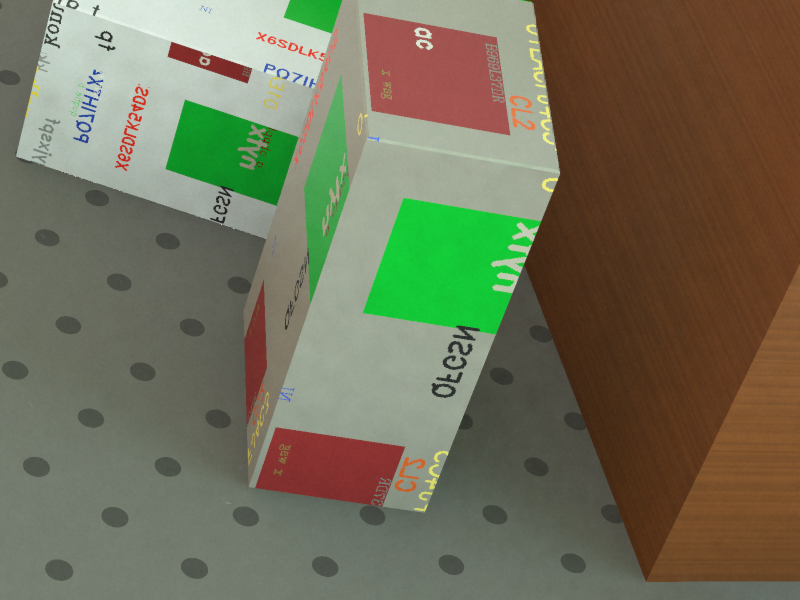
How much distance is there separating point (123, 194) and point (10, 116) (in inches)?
2.33

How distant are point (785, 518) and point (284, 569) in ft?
0.610

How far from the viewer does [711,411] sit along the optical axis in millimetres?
1006

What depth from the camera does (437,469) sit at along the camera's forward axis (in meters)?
1.030

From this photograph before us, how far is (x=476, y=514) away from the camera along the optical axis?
41.45 inches

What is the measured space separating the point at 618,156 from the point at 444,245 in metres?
0.149

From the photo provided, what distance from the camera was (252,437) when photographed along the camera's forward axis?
1038 millimetres

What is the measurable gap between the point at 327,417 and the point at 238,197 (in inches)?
5.75

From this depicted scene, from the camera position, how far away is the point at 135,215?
1.125 m

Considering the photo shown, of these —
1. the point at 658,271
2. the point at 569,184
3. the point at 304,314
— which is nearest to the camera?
the point at 304,314

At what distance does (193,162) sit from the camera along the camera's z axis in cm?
111.7

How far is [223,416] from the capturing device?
3.461ft

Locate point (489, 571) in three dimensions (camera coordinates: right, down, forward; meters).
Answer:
(0.032, 0.098, 1.033)

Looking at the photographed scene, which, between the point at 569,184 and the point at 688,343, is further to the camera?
the point at 569,184

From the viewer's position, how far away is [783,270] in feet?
3.147

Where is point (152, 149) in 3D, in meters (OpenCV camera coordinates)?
(-0.097, -0.059, 1.116)

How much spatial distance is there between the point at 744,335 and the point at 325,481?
162mm

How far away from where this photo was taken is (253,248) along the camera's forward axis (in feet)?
3.706

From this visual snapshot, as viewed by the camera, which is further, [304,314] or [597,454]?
[597,454]

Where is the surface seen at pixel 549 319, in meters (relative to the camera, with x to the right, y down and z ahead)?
(0.060, 0.008, 1.142)

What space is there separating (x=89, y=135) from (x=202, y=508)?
0.178m

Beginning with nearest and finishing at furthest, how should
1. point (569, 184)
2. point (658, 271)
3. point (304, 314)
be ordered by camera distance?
point (304, 314) → point (658, 271) → point (569, 184)

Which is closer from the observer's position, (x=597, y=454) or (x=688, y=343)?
(x=688, y=343)
